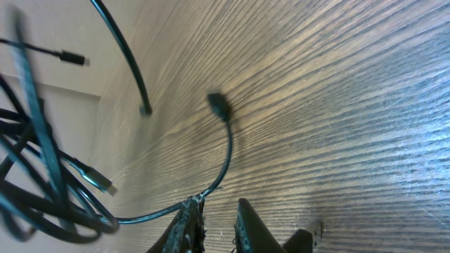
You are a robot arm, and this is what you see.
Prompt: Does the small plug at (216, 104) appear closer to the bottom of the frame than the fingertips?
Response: No

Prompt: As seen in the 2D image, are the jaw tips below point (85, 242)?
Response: No

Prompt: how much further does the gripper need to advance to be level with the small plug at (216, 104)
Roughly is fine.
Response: Approx. 0.14 metres

